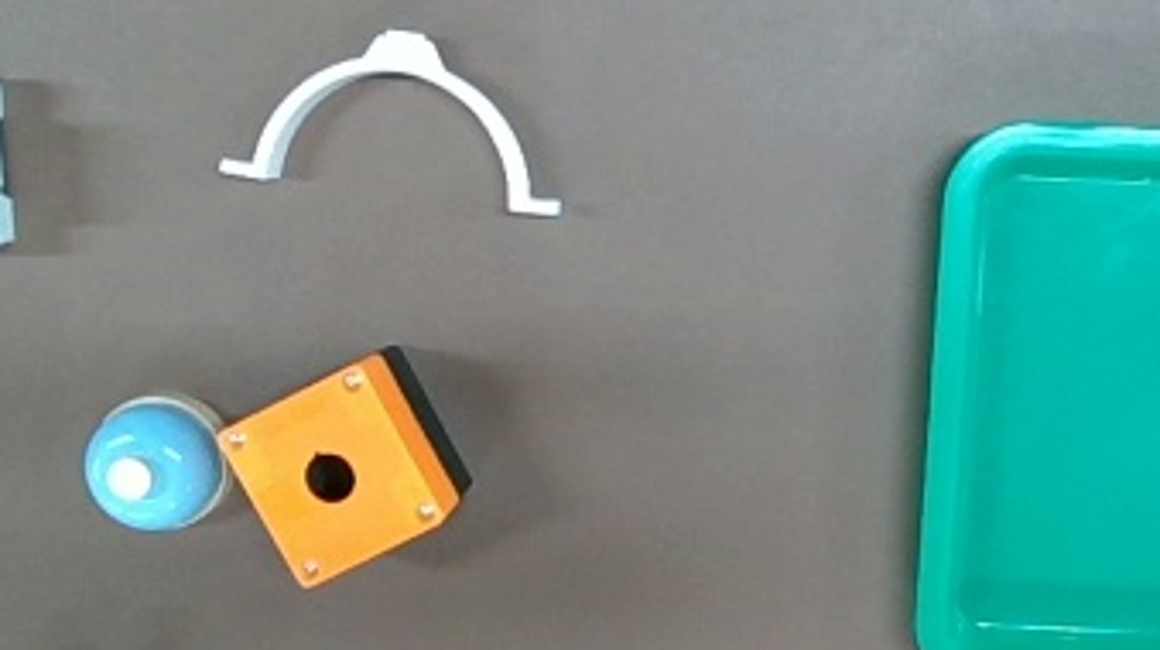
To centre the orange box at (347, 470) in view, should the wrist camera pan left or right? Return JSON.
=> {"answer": "left"}
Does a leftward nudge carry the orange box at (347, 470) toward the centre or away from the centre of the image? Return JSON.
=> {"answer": "away from the centre"}
